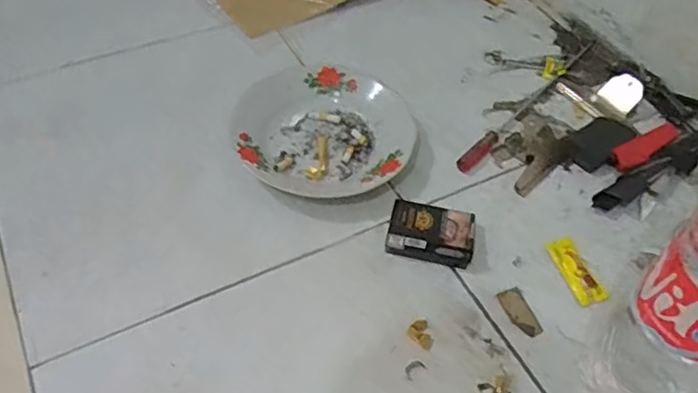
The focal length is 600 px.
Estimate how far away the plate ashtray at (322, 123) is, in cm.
72.1
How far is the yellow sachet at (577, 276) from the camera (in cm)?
63.3
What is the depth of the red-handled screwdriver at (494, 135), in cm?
80.1
